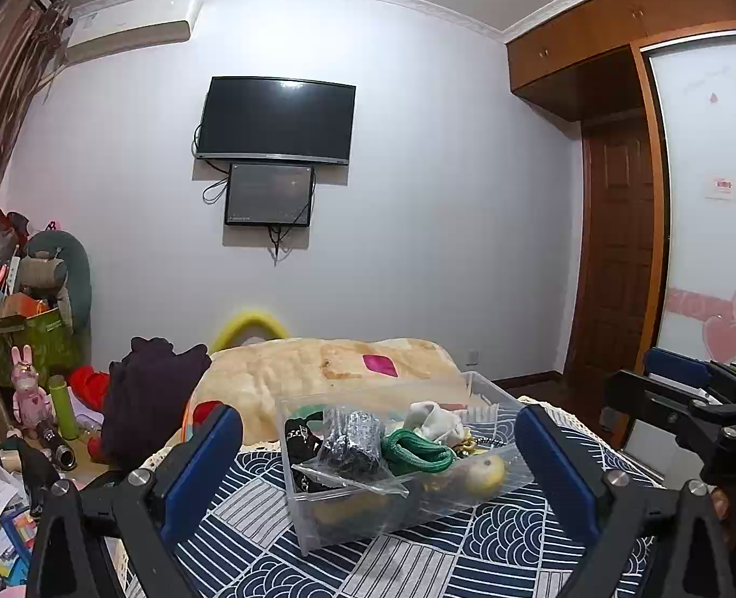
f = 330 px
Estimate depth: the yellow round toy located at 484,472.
0.248 m from the camera.
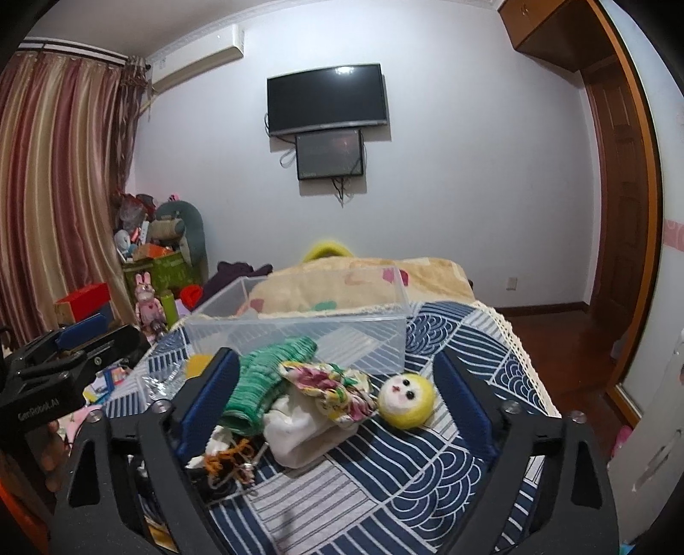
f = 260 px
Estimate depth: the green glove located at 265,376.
0.203 m from the camera.
